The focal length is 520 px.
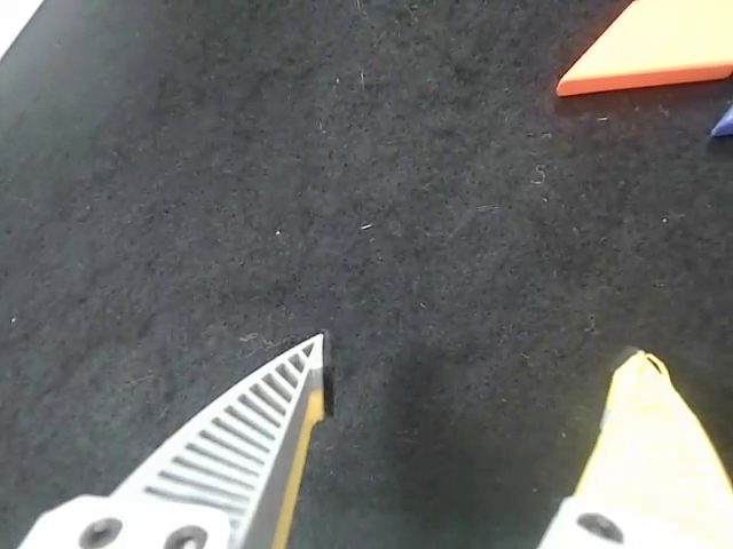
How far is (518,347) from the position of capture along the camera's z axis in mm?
143

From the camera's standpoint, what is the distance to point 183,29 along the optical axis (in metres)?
0.182

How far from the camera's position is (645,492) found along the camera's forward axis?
0.294 ft

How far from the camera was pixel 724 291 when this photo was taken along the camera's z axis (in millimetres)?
140

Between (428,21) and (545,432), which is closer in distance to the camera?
(545,432)

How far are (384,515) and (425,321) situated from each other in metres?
0.052

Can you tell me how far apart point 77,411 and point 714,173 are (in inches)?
7.73

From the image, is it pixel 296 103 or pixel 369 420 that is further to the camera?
pixel 296 103

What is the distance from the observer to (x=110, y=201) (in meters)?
0.170

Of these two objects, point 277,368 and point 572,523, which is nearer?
point 572,523

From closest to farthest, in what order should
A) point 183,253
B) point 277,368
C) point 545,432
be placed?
point 277,368
point 545,432
point 183,253

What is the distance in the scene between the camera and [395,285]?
152mm

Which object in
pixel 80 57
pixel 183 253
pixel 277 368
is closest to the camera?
pixel 277 368

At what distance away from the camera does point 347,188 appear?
0.527 ft

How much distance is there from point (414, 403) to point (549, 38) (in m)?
0.120

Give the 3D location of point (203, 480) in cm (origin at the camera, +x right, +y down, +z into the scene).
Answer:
(-2.4, 3.4, 8.3)

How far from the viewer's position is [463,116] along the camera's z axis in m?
0.161

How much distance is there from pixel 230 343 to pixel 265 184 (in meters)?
0.051

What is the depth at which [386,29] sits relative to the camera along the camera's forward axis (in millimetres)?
172

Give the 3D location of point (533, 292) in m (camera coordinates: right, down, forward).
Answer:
(0.050, 0.007, 0.146)

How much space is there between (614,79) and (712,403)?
0.093 meters

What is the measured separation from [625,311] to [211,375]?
0.117 metres

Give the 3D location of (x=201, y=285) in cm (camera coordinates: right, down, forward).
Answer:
(-4.7, 0.5, 15.9)
